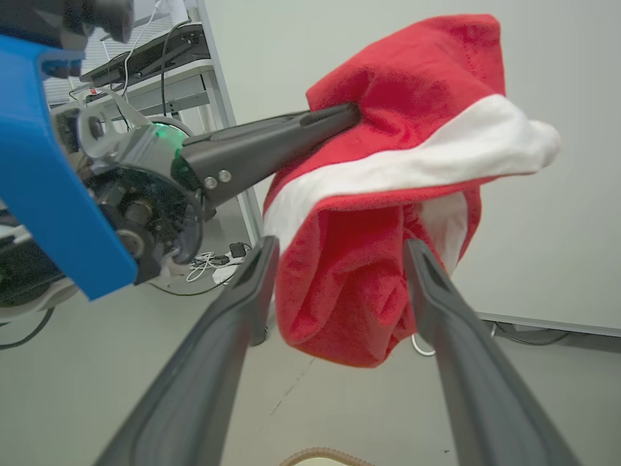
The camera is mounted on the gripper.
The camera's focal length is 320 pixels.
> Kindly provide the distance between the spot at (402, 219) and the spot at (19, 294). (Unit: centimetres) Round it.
13
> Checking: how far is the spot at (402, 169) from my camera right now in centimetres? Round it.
10
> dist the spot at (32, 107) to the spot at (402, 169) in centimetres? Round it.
10
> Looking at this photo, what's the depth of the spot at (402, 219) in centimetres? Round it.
12
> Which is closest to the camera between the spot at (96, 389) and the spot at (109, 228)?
spot at (109, 228)
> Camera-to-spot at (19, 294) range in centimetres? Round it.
11
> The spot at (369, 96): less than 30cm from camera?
Yes
